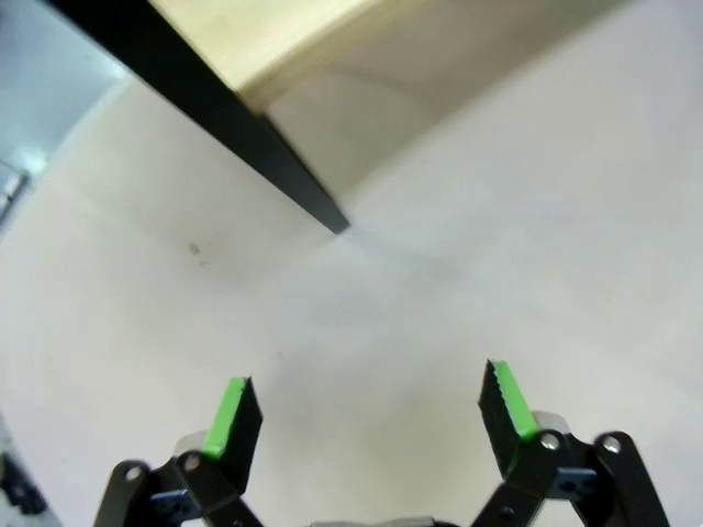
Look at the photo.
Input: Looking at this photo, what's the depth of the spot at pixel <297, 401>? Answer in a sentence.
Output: Seen from the camera, the spot at pixel <297, 401> lies at a depth of 9.5 inches.
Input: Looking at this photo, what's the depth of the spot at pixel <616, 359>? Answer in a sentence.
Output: Seen from the camera, the spot at pixel <616, 359> lies at a depth of 8.5 inches.
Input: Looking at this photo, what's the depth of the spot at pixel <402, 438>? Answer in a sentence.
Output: Seen from the camera, the spot at pixel <402, 438> lies at a depth of 9.1 inches.
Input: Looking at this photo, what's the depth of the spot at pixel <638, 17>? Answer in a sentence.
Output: Seen from the camera, the spot at pixel <638, 17> lies at a depth of 8.9 inches.
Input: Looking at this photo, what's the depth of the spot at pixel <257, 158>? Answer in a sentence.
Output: Seen from the camera, the spot at pixel <257, 158> lies at a depth of 4.6 inches.
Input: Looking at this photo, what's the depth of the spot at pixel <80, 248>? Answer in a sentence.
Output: Seen from the camera, the spot at pixel <80, 248> lies at a depth of 10.7 inches.
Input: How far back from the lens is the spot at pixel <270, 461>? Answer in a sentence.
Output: In this image, the depth of the spot at pixel <270, 461> is roughly 9.5 inches.
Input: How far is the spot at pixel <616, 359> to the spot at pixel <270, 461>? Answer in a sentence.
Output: The distance of the spot at pixel <616, 359> from the spot at pixel <270, 461> is about 9.4 inches.
